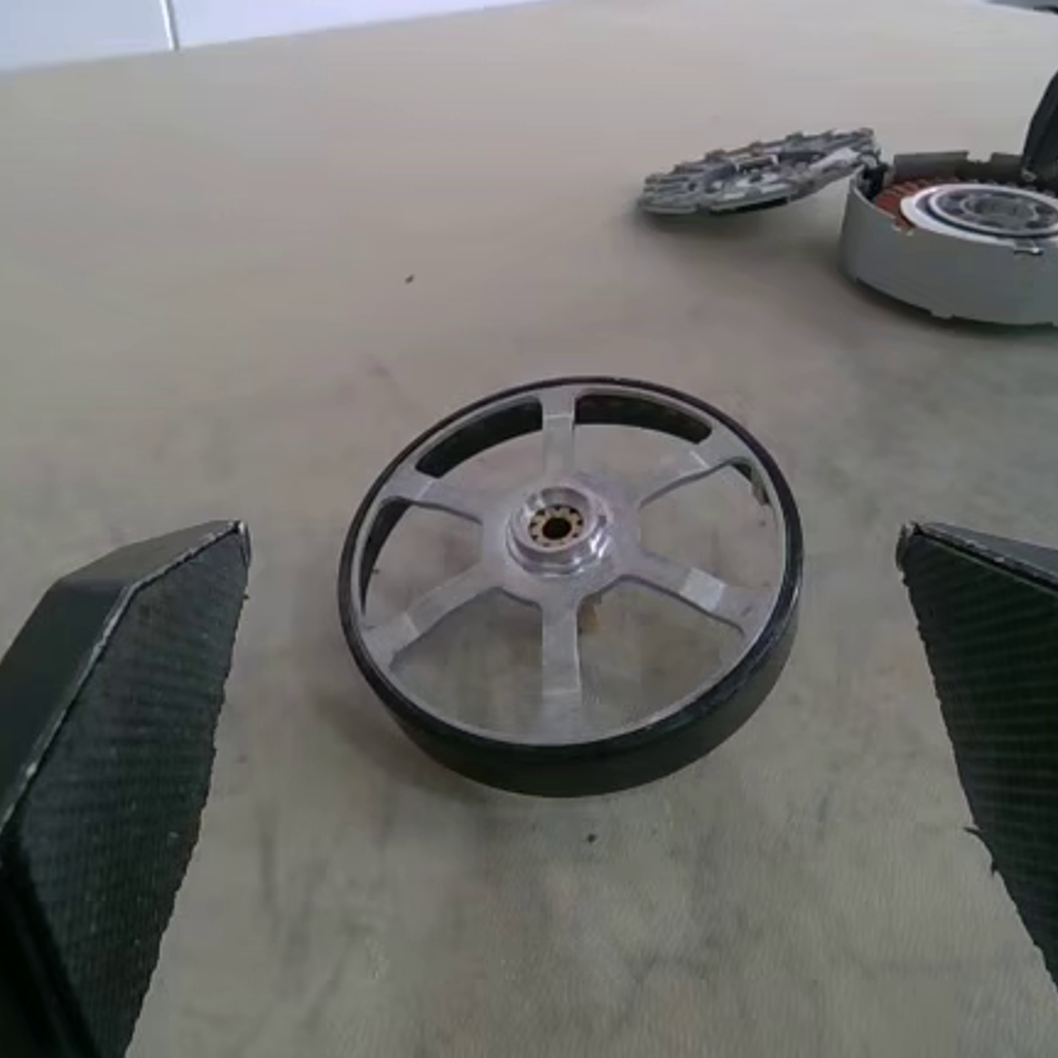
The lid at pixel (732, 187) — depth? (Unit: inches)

15.0 inches

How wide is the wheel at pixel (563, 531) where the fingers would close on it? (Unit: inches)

3.2 inches

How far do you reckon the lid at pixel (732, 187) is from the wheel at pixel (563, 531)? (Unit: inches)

9.8 inches

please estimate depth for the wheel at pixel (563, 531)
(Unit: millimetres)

180 millimetres

